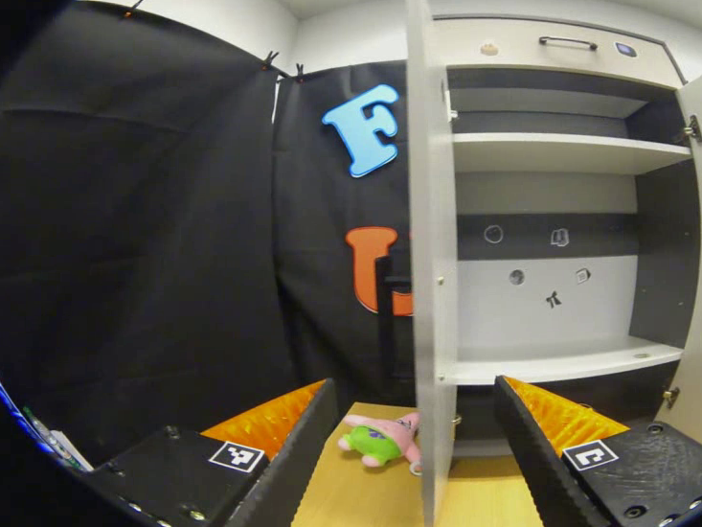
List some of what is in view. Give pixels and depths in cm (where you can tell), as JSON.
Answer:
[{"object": "grey double-door shoe cabinet", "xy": [558, 153], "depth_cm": 39.9}, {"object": "dark handle", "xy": [568, 43], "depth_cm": 28.3}, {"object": "wooden floor", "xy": [376, 515]}]

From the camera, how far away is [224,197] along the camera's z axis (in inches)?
32.47

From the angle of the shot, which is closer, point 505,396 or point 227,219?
point 505,396

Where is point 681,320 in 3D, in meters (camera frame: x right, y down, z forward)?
(0.587, 0.135, 0.301)

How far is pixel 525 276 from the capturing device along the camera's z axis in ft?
1.991

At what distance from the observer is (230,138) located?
0.810 meters

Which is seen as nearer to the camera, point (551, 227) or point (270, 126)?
point (551, 227)

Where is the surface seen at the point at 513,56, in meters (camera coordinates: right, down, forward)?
(0.234, -0.381, 0.330)

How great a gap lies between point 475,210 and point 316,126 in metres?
0.625

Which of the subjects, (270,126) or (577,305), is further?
(270,126)

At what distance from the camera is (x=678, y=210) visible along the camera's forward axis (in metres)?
0.306

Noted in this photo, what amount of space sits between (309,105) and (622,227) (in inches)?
40.89

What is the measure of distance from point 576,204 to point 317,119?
833 mm

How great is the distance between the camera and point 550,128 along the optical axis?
1.747 ft

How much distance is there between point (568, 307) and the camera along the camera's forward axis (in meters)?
0.578

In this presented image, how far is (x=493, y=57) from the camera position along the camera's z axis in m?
0.343

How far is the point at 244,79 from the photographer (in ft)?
2.627

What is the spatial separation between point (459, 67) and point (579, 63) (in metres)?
0.210
